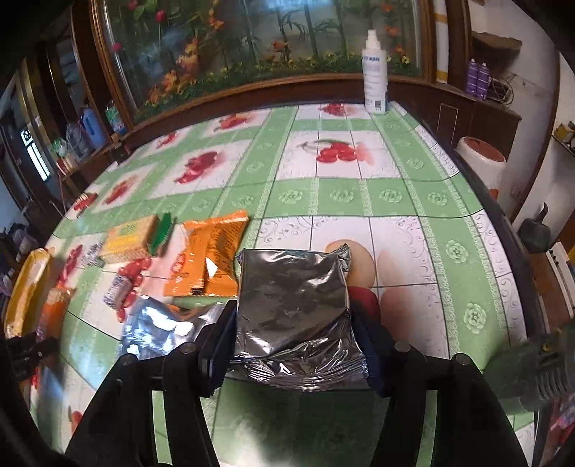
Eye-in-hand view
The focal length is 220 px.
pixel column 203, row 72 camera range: 33.1in.
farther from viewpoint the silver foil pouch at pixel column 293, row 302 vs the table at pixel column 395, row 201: The table.
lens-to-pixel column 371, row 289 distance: 5.5in.
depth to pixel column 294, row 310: 4.0in.
